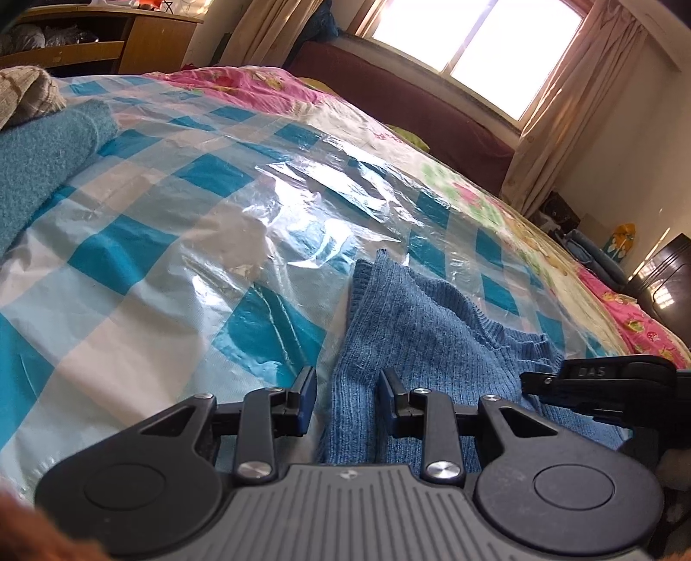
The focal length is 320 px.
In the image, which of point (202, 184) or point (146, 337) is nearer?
point (146, 337)

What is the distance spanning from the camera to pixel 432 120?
178.4cm

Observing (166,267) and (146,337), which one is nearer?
(146,337)

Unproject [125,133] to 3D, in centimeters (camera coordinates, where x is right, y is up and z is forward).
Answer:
(-22.8, 16.9, 23.7)

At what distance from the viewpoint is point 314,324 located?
0.194 m

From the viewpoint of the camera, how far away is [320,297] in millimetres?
212

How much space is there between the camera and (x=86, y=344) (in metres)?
0.111

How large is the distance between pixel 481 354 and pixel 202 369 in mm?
195

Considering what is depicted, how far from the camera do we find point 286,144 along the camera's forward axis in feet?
1.274

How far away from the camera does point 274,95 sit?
2.033ft

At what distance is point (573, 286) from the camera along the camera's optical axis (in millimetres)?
764

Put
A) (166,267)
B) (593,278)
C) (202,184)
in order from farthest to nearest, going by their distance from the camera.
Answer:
(593,278)
(202,184)
(166,267)

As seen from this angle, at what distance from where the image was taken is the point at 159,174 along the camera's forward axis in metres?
0.212

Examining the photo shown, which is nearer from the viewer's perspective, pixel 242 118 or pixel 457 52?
pixel 242 118

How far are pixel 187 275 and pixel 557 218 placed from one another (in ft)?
7.340

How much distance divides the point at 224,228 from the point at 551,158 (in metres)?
2.193

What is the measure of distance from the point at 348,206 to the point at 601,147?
245.9 centimetres

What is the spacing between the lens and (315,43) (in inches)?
65.67

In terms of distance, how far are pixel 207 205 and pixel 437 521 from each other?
0.229 metres

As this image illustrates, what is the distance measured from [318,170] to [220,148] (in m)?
0.121

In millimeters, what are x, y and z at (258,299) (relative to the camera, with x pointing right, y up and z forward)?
(-52, 0, 182)

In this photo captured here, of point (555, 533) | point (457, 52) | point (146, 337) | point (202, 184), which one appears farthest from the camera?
point (457, 52)

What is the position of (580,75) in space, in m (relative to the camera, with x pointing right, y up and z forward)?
(1.534, 1.485, 1.306)
